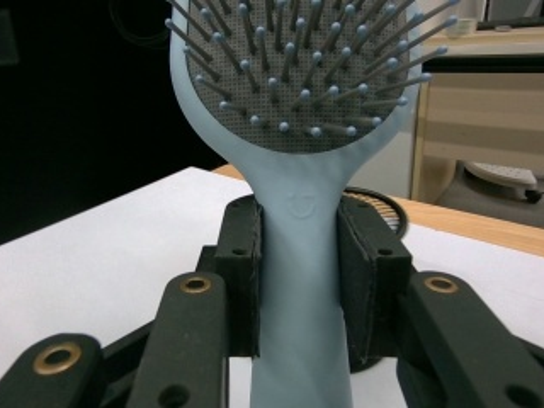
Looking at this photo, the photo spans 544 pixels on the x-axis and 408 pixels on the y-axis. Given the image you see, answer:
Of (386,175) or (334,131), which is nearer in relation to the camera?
(334,131)

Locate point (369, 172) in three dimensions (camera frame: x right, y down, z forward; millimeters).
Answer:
(415, -134, 1578)

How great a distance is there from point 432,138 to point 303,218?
57.69 inches

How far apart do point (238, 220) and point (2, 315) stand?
346 millimetres

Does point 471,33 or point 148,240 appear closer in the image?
point 148,240

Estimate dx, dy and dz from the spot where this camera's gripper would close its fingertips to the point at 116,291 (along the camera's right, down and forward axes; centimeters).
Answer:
(-15.2, 7.5, 22.9)

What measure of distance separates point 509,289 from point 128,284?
13.19 inches

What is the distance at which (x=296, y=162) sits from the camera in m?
0.084

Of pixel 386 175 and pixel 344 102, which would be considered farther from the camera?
pixel 386 175

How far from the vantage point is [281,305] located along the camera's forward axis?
0.280 feet

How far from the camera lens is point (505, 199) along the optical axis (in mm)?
1691

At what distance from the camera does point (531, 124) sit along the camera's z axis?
118.0cm

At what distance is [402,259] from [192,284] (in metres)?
0.039

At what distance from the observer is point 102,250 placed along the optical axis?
1.344 feet

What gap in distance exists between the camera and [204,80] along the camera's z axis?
0.083 m

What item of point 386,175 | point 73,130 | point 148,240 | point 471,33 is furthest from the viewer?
point 386,175

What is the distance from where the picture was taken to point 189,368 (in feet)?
0.159

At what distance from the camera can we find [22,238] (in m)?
0.447

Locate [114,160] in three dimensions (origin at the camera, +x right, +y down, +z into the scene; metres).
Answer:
(-0.457, -0.126, 1.063)

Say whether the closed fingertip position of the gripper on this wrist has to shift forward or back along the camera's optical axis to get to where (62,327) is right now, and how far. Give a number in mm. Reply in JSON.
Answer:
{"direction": "forward", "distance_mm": 191}

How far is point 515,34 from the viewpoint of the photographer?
44.04 inches

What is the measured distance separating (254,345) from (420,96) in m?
1.447

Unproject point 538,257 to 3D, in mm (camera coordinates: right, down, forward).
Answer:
(242, 49, 337)

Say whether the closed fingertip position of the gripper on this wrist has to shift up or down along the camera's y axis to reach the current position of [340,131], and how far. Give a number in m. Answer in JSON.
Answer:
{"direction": "up", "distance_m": 0.023}

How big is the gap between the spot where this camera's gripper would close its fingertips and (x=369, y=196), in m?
0.160

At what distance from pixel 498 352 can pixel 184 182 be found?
0.553m

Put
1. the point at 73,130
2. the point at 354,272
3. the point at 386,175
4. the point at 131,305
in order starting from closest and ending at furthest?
the point at 354,272 → the point at 131,305 → the point at 73,130 → the point at 386,175
